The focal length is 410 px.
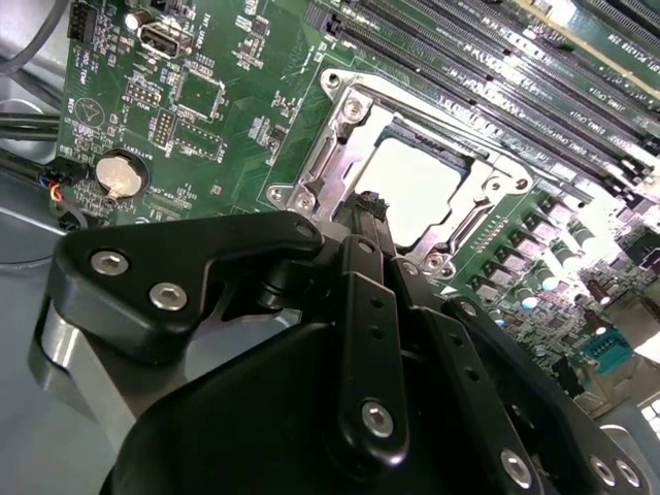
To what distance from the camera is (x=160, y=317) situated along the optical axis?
6.8cm

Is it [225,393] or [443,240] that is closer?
[225,393]

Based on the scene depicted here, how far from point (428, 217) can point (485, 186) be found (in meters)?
0.027

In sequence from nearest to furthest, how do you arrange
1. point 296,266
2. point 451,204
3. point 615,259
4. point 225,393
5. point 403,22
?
point 225,393 → point 296,266 → point 403,22 → point 451,204 → point 615,259

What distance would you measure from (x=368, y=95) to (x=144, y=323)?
12.5 cm

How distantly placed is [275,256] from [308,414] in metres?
0.045

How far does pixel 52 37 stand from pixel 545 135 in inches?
8.18

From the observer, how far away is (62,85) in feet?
0.589

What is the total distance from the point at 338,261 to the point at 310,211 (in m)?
0.077

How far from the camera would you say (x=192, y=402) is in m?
0.061

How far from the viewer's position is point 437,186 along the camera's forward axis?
17.4 cm

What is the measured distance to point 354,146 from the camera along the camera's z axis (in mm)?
167

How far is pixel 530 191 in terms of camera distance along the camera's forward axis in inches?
7.19

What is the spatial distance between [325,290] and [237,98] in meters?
0.097

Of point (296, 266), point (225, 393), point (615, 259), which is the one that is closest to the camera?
point (225, 393)

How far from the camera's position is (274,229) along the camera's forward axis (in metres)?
0.106

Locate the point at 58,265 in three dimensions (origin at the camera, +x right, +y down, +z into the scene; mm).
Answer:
(-46, 3, 68)

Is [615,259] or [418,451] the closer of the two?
[418,451]

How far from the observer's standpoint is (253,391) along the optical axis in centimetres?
6.7

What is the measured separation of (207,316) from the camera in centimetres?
9.3

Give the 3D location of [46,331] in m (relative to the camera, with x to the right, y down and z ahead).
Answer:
(-0.052, 0.016, 0.074)

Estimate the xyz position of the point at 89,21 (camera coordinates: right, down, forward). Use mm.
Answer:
(-88, -83, 148)
